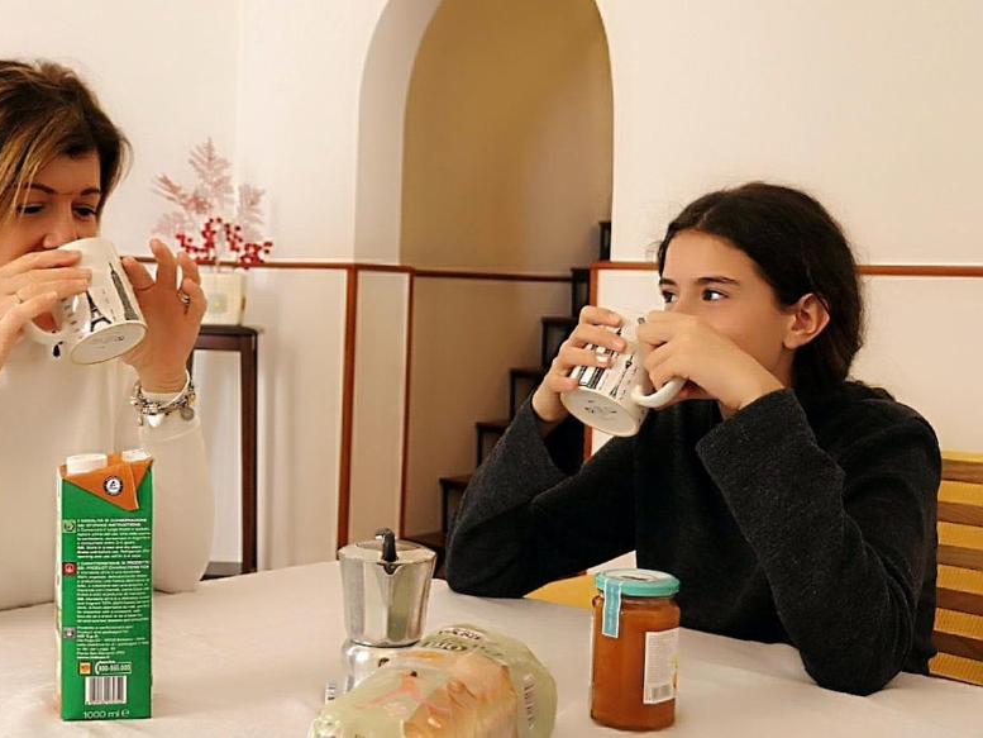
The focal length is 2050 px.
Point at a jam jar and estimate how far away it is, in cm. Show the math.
Pixel: (635, 648)
Opposite edges: (634, 729), (636, 570)
Apparent size = √((636 − 634)² + (729 − 570)²) = 159 px
Actual size ≈ 13.3 cm
Distance = focal length × actual size ÷ apparent size = 2050 × 13.3 ÷ 159 = 171.5 cm
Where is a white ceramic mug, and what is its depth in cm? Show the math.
Pixel: (96, 309)
Opposite edges: (85, 363), (109, 242)
Apparent size = √((109 − 85)² + (363 − 242)²) = 123 px
Actual size ≈ 11.6 cm
Distance = focal length × actual size ÷ apparent size = 2050 × 11.6 ÷ 123 = 193.3 cm
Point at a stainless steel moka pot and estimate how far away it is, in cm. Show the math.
Pixel: (382, 600)
Opposite edges: (352, 687), (392, 532)
Apparent size = √((392 − 352)² + (687 − 532)²) = 160 px
Actual size ≈ 13.4 cm
Distance = focal length × actual size ÷ apparent size = 2050 × 13.4 ÷ 160 = 171.7 cm
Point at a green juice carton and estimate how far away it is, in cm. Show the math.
Pixel: (104, 585)
Opposite edges: (104, 456), (104, 718)
Apparent size = 718 − 456 = 262 px
Actual size ≈ 21.3 cm
Distance = focal length × actual size ÷ apparent size = 2050 × 21.3 ÷ 262 = 166.7 cm
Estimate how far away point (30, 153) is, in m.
2.088
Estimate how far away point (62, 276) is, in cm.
189.9
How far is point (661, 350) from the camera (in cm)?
193.2
